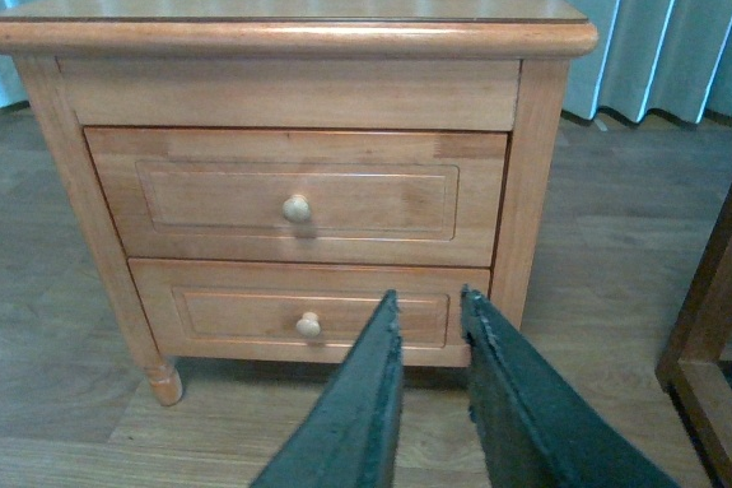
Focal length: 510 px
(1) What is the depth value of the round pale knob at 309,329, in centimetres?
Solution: 53.6 cm
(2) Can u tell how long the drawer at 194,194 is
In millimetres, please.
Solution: 368 mm
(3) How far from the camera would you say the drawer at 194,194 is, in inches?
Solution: 18.6 in
